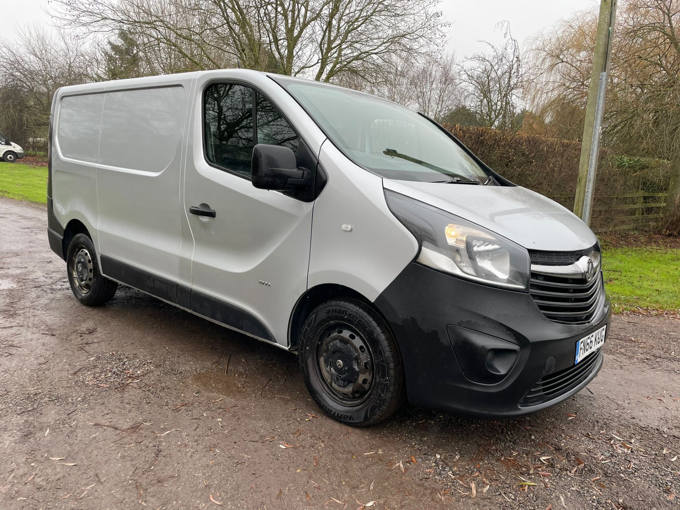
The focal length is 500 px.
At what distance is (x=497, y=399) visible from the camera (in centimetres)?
240

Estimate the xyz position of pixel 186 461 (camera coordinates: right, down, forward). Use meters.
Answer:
(-0.77, 1.04, 2.51)

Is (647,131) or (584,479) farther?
(647,131)

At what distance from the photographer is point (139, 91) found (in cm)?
400

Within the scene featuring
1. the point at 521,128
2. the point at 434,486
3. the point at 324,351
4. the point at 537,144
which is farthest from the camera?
the point at 521,128

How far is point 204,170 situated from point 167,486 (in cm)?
200

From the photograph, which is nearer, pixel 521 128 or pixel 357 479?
pixel 357 479

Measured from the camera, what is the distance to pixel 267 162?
8.80 feet

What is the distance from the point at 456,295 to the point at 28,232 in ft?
28.9

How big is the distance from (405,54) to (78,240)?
1321 cm

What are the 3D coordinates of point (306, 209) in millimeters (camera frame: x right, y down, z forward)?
(-192, -264, 2875)

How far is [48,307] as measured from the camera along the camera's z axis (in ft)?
15.8

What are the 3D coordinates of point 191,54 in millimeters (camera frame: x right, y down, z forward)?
(-4245, -5747, 14219)

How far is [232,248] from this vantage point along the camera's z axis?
3.29 metres

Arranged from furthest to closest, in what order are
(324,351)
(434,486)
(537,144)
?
(537,144)
(324,351)
(434,486)

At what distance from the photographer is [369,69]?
15547mm

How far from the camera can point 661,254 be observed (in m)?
10.1

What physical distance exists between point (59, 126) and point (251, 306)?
3.28m

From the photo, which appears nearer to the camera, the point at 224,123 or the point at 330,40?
the point at 224,123

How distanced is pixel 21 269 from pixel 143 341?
3189mm

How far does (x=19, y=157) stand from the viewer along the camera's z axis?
2917 cm

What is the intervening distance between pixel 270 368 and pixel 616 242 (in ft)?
33.8

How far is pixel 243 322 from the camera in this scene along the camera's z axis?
10.8 ft
